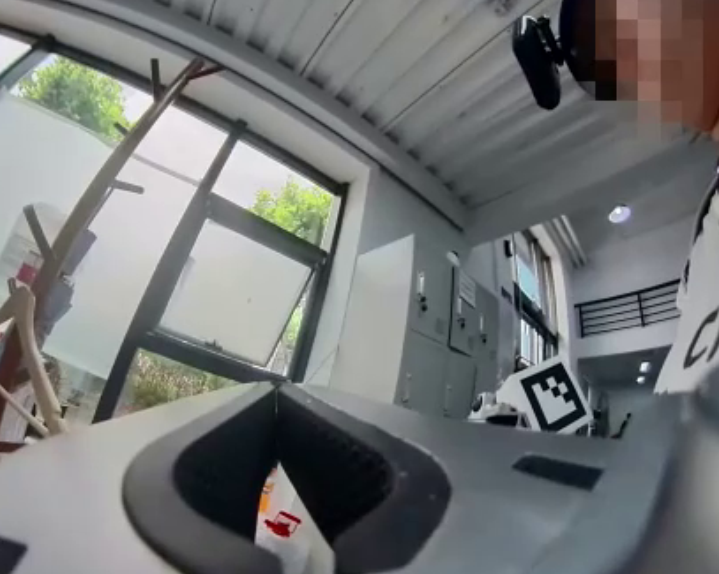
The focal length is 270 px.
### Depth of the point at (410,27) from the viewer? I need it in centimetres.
118.6cm

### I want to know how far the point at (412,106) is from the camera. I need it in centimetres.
171.5cm

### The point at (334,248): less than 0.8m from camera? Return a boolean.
false

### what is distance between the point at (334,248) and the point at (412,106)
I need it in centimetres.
116.2cm

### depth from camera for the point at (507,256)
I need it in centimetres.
347.4cm

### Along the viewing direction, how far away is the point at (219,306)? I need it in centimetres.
150.0cm

